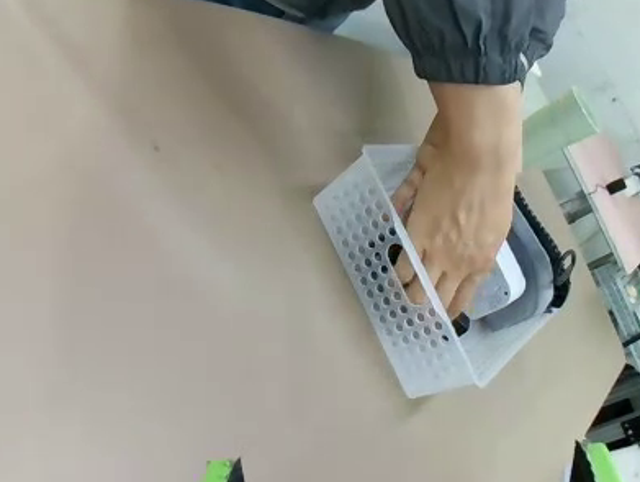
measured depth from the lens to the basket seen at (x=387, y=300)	483 mm
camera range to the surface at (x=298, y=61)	612 mm
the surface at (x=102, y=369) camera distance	311 mm
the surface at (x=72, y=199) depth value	347 mm
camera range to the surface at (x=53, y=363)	293 mm
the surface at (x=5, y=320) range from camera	283 mm
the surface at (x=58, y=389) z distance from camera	287 mm
